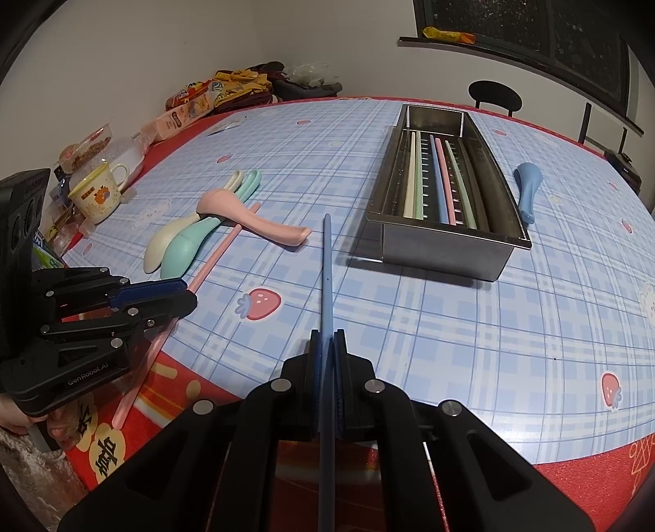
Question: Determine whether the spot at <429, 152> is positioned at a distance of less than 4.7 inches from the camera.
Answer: No

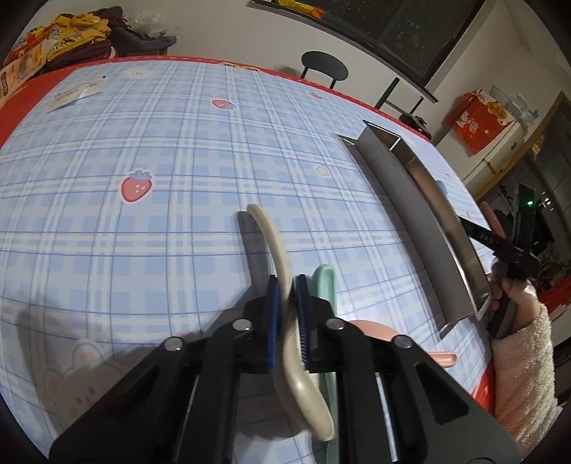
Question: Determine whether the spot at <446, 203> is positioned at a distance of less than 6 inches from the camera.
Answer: No

